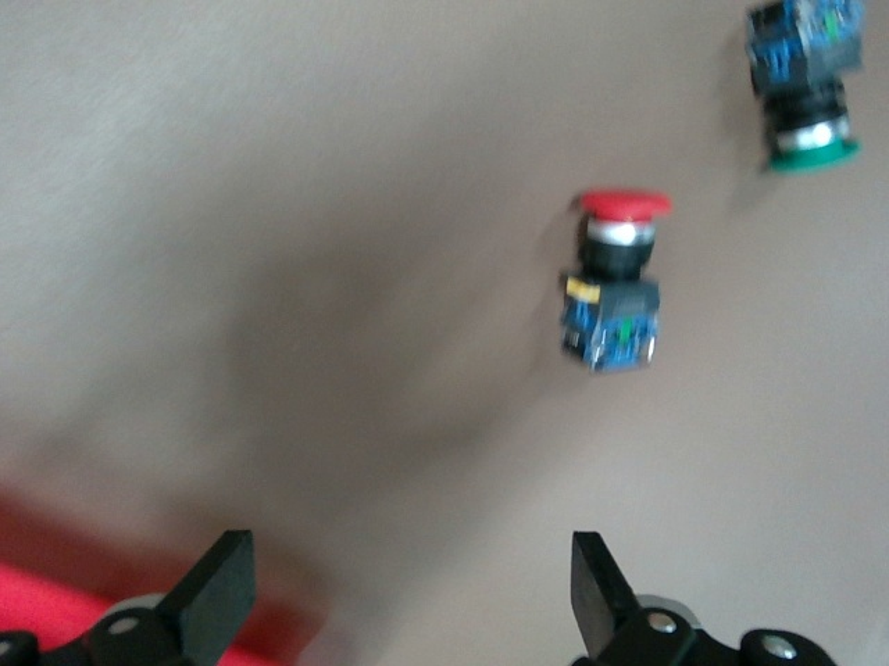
Robot, is the red button at (606, 204) under 0.31 meters from your finger tips?
Yes.
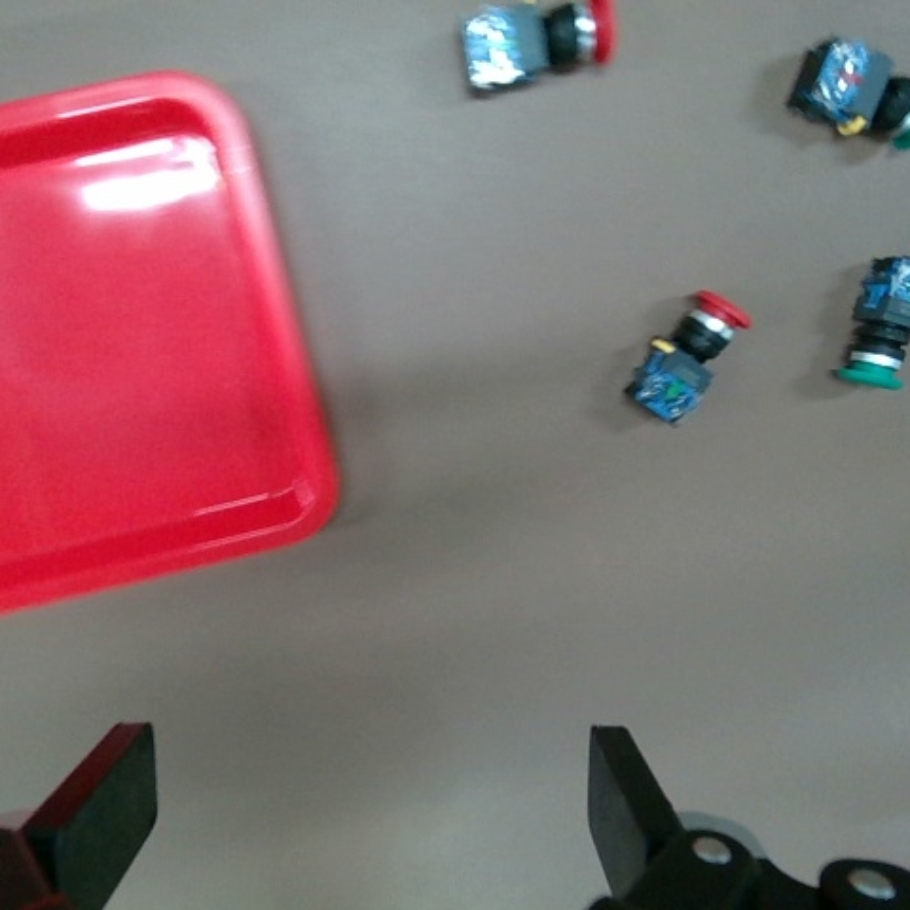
Robot, is the tray at (63, 402) under 0.5 meters from your finger tips?
Yes.
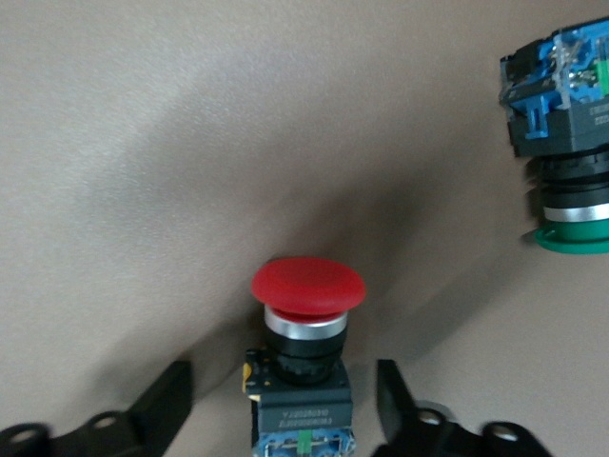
Robot, is the red button at (305, 289) under 0.1 meters from your finger tips?
Yes.
